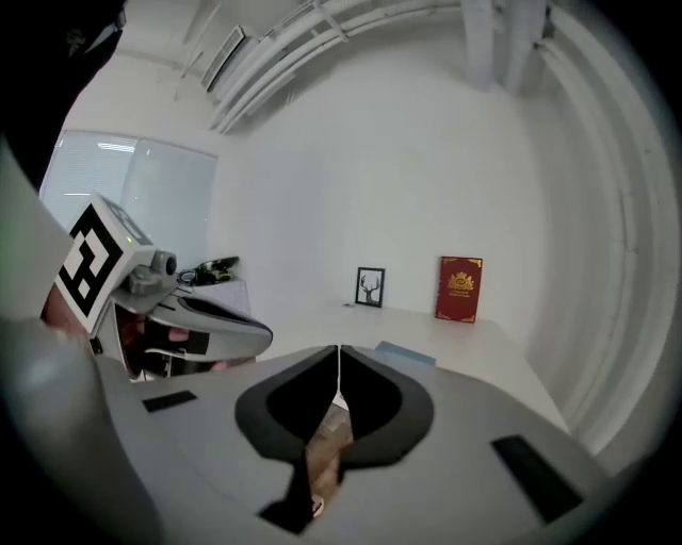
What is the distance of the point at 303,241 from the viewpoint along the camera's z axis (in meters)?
1.052

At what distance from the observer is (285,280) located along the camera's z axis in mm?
1165

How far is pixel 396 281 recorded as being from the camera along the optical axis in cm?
75.8

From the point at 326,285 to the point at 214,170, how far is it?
2.005m

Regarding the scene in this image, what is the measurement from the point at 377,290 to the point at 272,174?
4.194 feet

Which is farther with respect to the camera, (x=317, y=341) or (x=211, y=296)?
(x=211, y=296)

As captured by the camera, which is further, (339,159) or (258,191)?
(258,191)

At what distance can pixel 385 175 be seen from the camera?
29.64 inches

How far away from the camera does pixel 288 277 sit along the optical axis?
3.757ft

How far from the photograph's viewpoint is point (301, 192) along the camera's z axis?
41.18 inches

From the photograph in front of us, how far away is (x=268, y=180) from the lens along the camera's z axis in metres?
1.235

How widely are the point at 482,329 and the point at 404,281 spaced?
391 millimetres

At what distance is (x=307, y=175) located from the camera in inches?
39.80

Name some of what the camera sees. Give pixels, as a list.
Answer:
- notebook (406,352)

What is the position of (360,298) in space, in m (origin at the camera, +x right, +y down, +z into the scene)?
(0.101, 0.158, 0.842)

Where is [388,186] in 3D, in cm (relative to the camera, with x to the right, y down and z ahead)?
(23.7, -41.9, 75.0)

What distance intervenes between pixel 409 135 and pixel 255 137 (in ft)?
5.587

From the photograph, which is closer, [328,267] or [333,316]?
[333,316]
